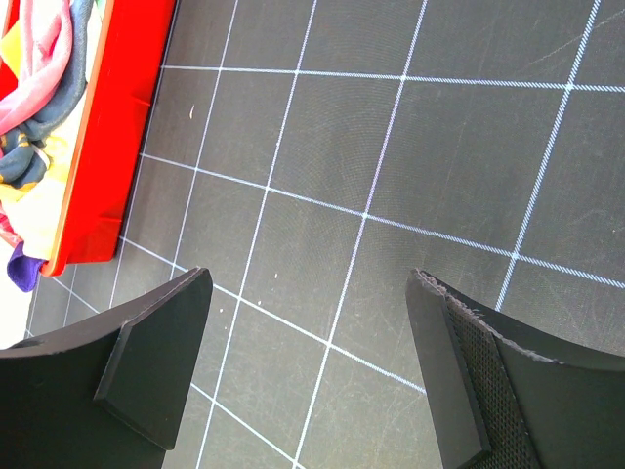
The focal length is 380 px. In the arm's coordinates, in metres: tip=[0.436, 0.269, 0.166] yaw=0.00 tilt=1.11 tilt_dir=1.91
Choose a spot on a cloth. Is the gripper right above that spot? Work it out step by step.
Cloth: at (22, 268)
Where the gripper would land: (423, 282)
Gap right in the picture ≈ -0.428 m
Gap up in the picture ≈ 0.013 m
Picture right, in the arm's axes = (cos(yaw), sin(yaw)) = (cos(0.00), sin(0.00)) = (1.000, 0.000)
Picture up, in the arm's axes = (-sin(yaw), cos(yaw)) = (0.000, 1.000)
Move = gap right · picture right + gap up · picture up = -0.428 · (1.000, 0.000) + 0.013 · (0.000, 1.000) = (-0.428, 0.013) m
New position = tip + move = (0.436, 0.269) + (-0.428, 0.013) = (0.008, 0.282) m
Distance to move = √((-0.428)² + 0.013²) = 0.428 m
Lined up (within 0.02 m)? 0.428 ≥ 0.02, so no
